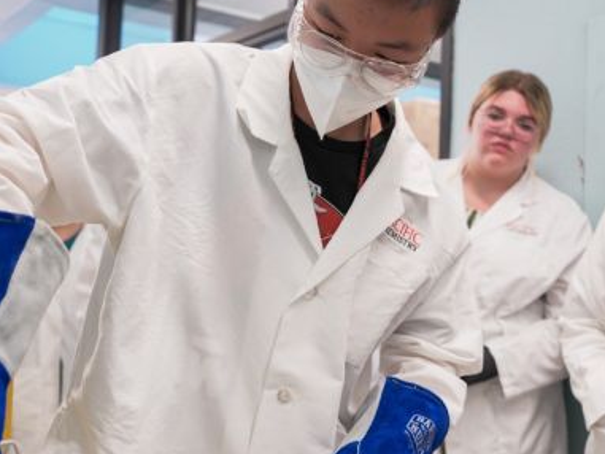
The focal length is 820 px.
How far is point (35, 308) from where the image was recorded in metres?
0.65

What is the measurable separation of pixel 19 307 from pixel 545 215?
1726 mm

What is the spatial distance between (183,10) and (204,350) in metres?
3.70

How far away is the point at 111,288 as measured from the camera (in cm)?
92

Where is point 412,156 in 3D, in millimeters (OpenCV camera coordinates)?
(148, -96, 1121)

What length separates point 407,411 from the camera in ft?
3.07

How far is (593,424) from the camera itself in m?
1.83

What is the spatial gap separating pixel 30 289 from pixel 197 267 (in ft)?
1.08

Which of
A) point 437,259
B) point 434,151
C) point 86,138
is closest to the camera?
point 86,138

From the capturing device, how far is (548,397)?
2.08m

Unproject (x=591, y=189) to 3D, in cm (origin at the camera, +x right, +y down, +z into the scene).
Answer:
(76, -10, 219)

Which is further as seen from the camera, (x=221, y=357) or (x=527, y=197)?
(x=527, y=197)

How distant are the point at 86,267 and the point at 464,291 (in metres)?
0.70

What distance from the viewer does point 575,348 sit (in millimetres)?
1925

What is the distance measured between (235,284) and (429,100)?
6.90ft

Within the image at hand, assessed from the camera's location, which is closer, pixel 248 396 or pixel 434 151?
pixel 248 396

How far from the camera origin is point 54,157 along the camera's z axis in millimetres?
846

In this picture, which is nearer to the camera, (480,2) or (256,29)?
(480,2)

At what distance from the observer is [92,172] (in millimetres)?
891

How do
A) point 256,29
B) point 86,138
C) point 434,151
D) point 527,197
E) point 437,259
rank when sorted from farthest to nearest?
point 256,29
point 434,151
point 527,197
point 437,259
point 86,138

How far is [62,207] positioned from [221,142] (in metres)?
0.21

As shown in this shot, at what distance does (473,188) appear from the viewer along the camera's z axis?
89.3 inches

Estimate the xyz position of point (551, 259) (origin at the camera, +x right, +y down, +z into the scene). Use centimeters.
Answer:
(63, 8, 208)
